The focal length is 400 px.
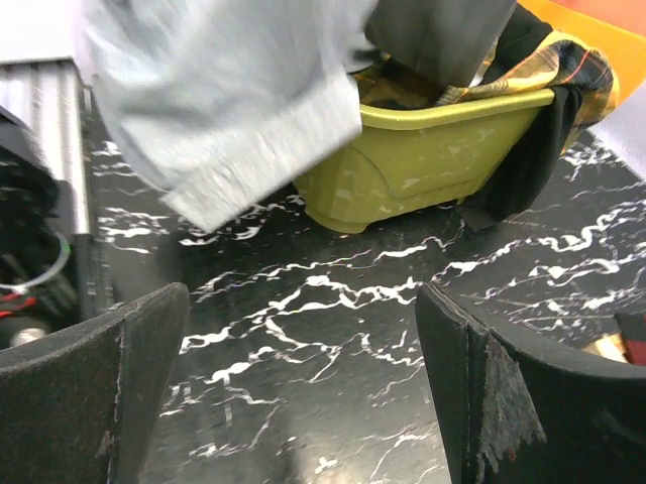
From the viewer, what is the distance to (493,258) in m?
0.437

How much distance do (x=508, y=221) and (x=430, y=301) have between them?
15.64 inches

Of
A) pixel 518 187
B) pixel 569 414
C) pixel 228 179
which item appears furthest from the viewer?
pixel 518 187

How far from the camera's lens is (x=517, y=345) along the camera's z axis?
0.276ft

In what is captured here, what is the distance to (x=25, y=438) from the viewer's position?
0.063 meters

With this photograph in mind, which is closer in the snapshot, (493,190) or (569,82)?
(569,82)

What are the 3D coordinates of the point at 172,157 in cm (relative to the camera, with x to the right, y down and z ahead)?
(-10.2, -5.9, 26.7)

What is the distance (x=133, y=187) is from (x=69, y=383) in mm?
394

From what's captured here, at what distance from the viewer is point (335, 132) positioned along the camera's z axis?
0.263 metres

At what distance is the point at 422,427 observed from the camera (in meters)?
0.322

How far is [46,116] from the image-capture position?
470mm

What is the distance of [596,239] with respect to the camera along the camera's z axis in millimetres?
480

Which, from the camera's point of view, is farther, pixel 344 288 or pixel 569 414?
pixel 344 288

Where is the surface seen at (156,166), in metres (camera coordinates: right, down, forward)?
(-0.113, -0.054, 0.268)

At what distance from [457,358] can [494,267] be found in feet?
1.180

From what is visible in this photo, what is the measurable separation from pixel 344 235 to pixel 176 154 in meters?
0.206

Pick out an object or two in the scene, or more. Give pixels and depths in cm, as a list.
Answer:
- yellow-green basket (435,162): 34.9 cm
- yellow plaid shirt (550,66): 31.9 cm

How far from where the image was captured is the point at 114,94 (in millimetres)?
249
